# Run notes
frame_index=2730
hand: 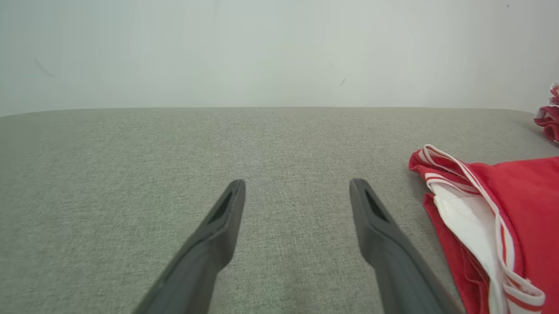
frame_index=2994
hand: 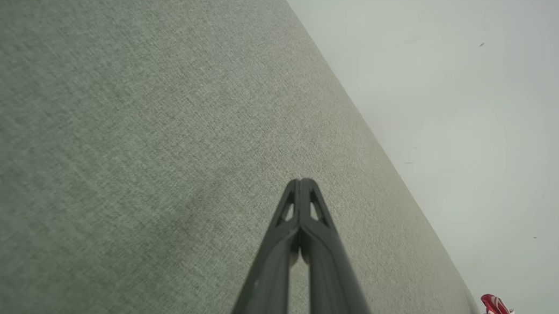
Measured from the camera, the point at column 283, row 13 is 32 centimeters away.
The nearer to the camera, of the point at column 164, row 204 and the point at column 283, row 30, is the point at column 164, row 204.
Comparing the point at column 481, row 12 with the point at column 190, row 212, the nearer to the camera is the point at column 190, row 212.
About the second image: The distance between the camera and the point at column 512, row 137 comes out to 52 centimeters.
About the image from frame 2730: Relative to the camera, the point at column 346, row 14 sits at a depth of 50 centimeters.
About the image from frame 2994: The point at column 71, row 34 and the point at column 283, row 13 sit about 26 centimeters from each other.
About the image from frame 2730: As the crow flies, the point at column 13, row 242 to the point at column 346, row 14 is 55 centimeters.
